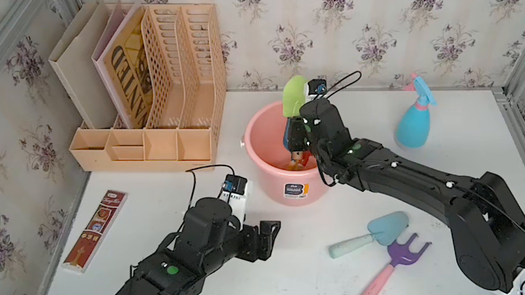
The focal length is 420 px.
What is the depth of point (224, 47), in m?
1.167
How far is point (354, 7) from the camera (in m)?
1.081
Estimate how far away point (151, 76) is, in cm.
106.2
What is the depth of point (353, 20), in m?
1.111
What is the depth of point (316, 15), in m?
1.097
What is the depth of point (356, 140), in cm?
74.7
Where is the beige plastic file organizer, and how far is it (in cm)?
(183, 73), 107.9 cm
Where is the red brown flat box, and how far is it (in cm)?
(105, 212), 95.8 cm
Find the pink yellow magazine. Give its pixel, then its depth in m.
(121, 57), 0.940 m
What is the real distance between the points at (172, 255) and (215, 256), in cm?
6.6
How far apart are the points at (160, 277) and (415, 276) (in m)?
0.546
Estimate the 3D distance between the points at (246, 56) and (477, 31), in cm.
64.1
